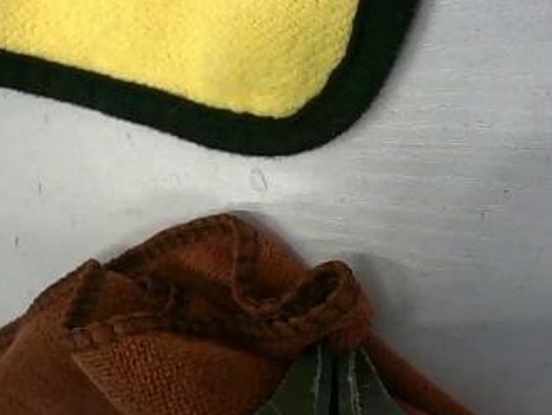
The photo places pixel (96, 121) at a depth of 17.2 cm.
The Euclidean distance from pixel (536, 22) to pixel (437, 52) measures 1.8 cm.
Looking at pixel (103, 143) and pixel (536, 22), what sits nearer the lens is pixel (536, 22).
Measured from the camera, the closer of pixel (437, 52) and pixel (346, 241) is pixel (437, 52).
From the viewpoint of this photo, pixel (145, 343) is 14.3 cm away.
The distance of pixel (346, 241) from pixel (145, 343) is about 4.9 cm.
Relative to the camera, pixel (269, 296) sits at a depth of 14.8 cm.
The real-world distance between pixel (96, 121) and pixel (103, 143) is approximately 0.6 cm.
